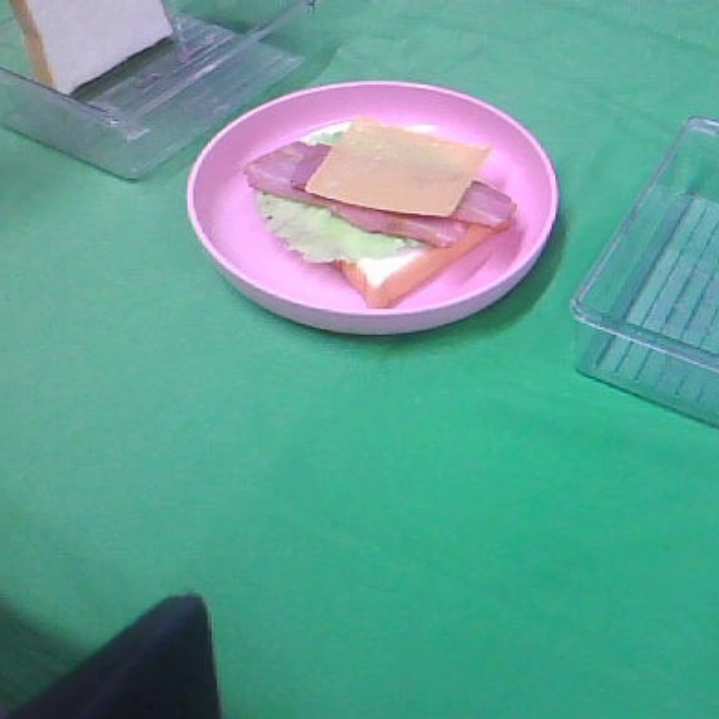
remaining stroke from the gripper tips to the plate @ (245, 241): 16.1 in
the plate @ (245, 241) horizontal offset from tool tip: left: 4.8 in
